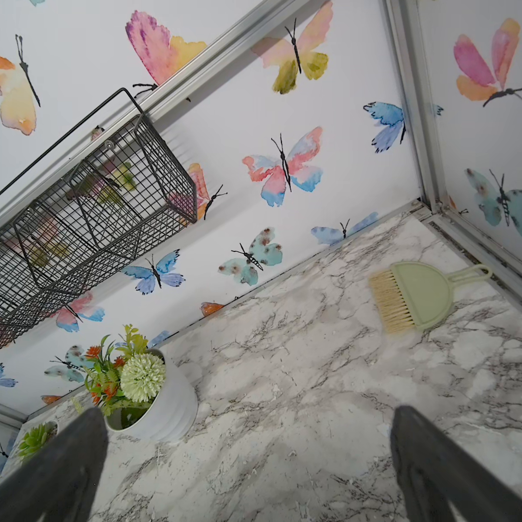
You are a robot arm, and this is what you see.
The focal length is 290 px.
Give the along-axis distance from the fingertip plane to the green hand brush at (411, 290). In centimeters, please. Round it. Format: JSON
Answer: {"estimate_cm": 32}
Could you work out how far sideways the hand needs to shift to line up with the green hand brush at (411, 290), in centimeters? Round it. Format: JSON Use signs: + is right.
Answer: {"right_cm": 26}
